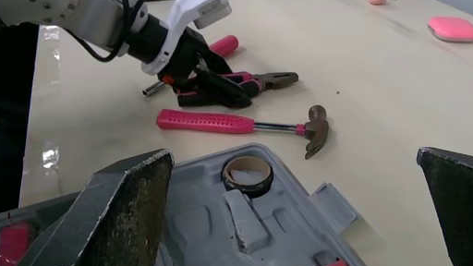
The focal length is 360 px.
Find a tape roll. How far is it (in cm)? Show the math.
Pixel: (248, 175)
Edges: (224, 167), (270, 183)
Size in pixels = √((270 − 224)² + (183 − 167)²) = 49 px
True size ≈ 4.3 cm
Distance from the camera = focal length × true size / size in pixels = 360 × 4.3 / 49 = 31.6 cm
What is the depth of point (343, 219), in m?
0.276
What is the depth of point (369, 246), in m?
0.282
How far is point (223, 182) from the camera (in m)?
0.309
